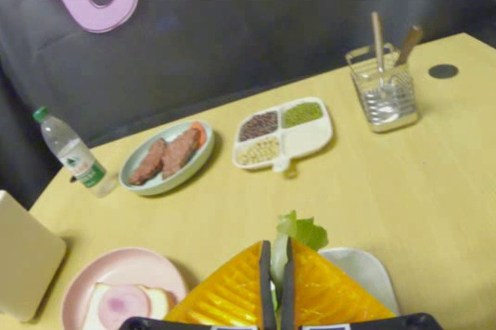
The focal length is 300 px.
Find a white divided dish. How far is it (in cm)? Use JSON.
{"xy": [300, 141], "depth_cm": 45.5}
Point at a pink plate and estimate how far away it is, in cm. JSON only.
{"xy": [123, 266], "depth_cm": 33.0}
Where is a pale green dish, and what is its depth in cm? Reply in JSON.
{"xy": [160, 184], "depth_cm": 45.7}
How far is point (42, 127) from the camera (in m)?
0.44
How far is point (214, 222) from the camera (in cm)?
38.6
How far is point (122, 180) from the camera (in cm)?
51.6
